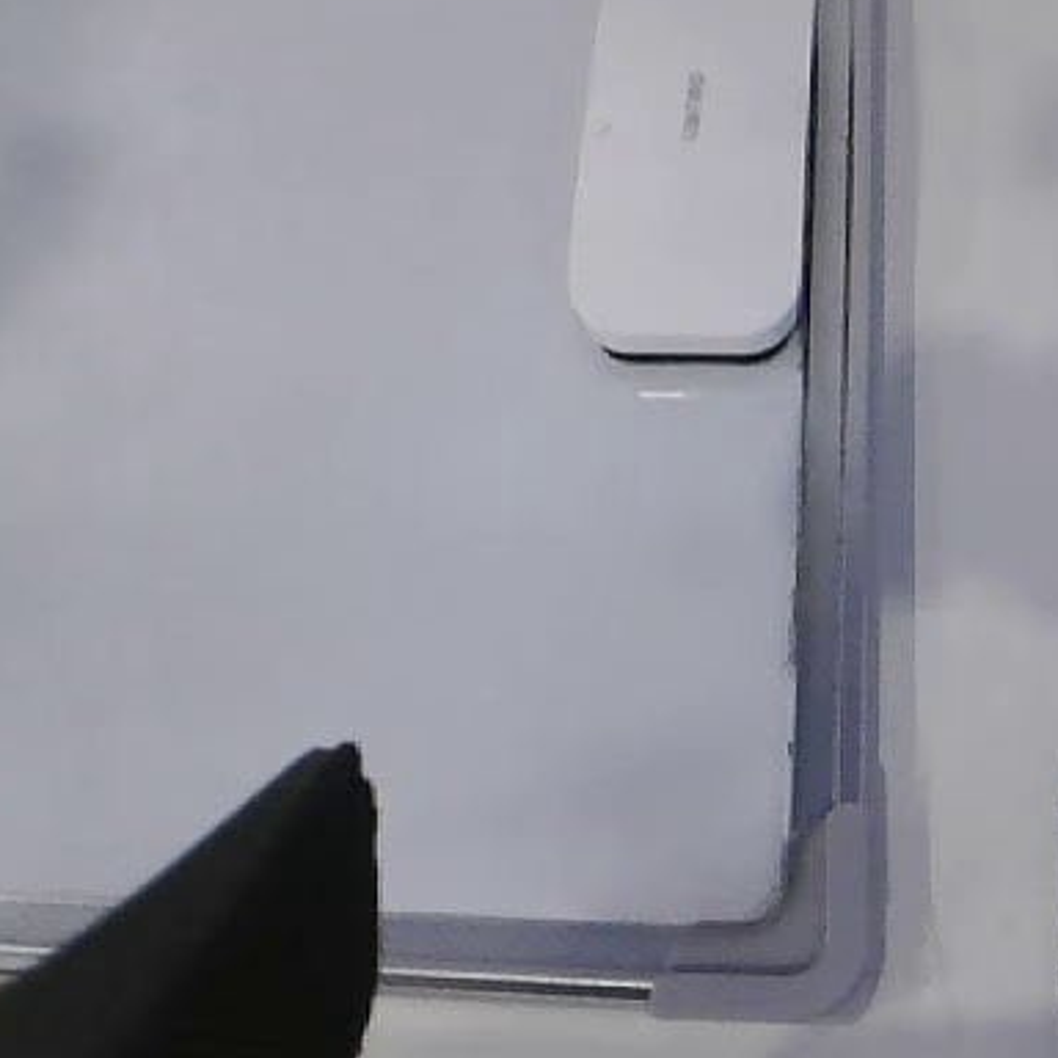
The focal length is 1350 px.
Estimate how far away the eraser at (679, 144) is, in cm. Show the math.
True size ≈ 6.3 cm
Opposite edges: (579, 140), (804, 151)
Size in pixels = √((804 - 579)² + (151 - 140)²) = 225 px
Depth = focal length · true size / size in pixels = 1350 · 6.3 / 225 = 37.8 cm
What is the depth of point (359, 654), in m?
0.349
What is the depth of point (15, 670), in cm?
35.5
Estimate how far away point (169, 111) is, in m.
0.426
